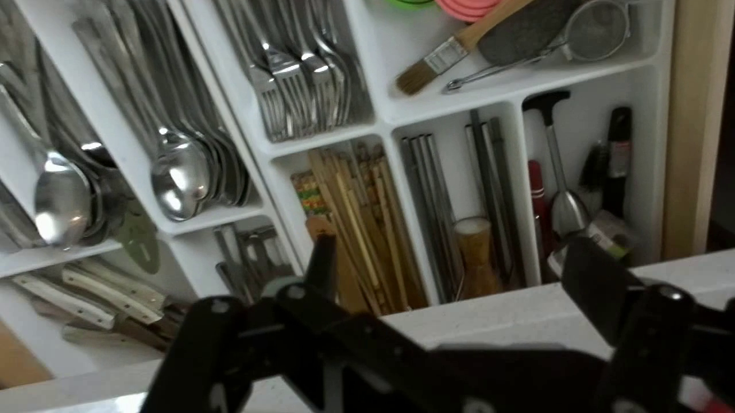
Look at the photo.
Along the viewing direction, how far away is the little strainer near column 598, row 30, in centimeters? About 34.1 centimeters.
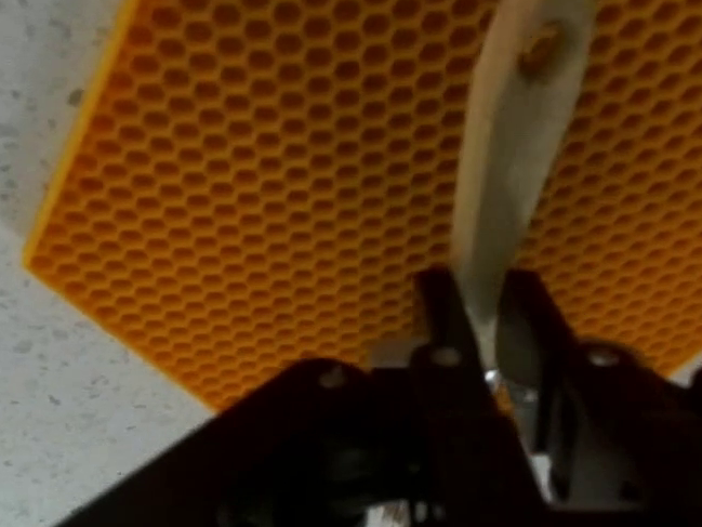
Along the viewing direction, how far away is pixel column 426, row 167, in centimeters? About 16.0 centimeters.
